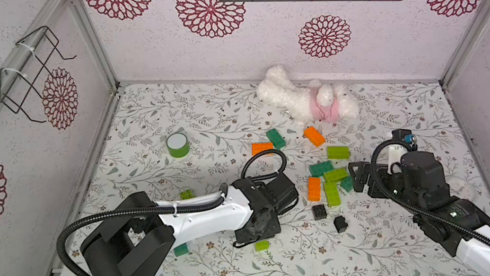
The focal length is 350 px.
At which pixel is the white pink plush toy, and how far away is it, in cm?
(314, 102), 104.7 cm
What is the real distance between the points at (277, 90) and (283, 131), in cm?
13.5
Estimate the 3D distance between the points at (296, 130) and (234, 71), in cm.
32.4
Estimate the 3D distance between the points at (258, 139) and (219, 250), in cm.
34.9
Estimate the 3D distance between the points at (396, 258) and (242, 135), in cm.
54.1
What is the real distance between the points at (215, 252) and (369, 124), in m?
0.605
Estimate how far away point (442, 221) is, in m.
0.554
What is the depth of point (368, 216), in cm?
92.7
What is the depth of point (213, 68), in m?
1.240
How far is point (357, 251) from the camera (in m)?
0.871
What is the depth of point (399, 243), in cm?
88.5
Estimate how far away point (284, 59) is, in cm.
121.7
